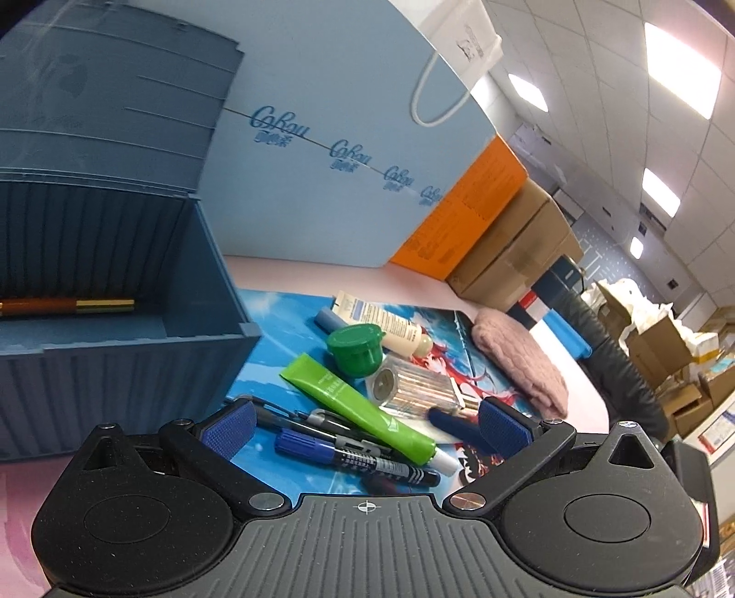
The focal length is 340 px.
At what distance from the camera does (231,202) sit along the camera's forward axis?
260mm

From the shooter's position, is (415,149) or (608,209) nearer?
(415,149)

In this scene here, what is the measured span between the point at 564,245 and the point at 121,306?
799 mm

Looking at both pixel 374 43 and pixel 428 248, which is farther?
pixel 428 248

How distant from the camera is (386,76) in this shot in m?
0.239

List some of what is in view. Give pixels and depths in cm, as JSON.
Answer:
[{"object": "green tube", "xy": [364, 407], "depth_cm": 25.7}, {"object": "blue storage box", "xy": [119, 291], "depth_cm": 18.1}]

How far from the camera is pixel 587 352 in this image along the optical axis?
3.932 ft

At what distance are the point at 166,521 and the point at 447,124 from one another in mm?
399

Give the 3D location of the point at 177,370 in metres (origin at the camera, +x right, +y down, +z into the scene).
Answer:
(-0.074, 0.021, 0.118)

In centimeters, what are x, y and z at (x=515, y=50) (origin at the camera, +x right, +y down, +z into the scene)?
(167.4, -304.9, 276.9)

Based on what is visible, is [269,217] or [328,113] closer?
[328,113]

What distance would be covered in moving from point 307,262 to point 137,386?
0.309 m

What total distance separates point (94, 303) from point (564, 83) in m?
4.189

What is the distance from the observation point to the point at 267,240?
32.8 centimetres

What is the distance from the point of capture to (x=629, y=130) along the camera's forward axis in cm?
227.9

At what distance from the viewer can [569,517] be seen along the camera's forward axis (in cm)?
5.0

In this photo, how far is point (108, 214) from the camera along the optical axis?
0.141 meters

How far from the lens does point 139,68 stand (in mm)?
112
